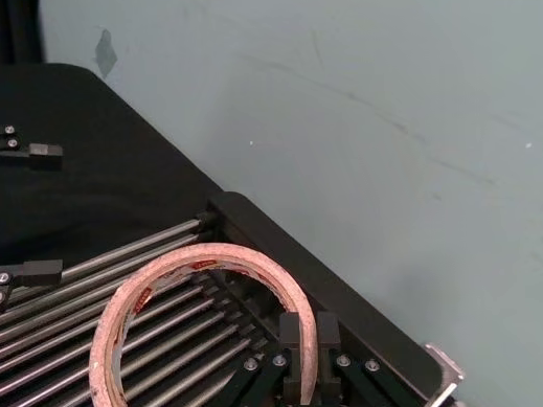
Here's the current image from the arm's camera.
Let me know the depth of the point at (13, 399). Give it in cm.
I'd say 26.9cm.
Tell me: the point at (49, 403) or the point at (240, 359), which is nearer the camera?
That would be the point at (49, 403).
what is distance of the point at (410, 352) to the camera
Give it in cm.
It's roughly 25.8cm from the lens.
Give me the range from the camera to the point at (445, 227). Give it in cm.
Estimated at 31.7cm.
